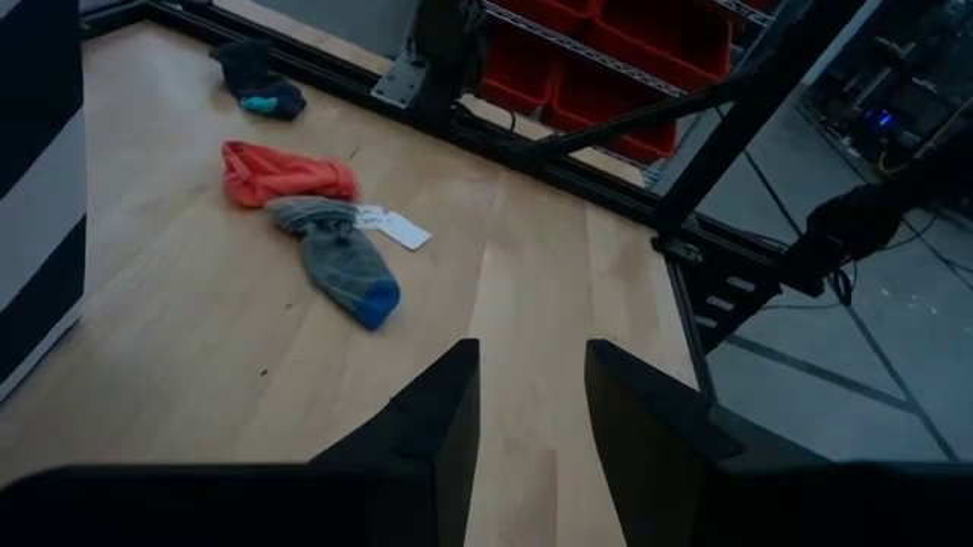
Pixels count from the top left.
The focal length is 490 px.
1. How far does the camera sit from the dark cloth at (268, 96)? A rough figure will do.
approx. 54cm
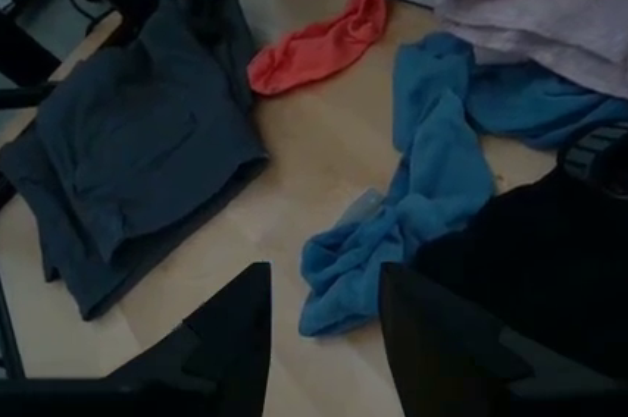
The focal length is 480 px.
2. How far does the camera sit from the dark cloth at (138, 153)? A rough figure will do.
approx. 47cm
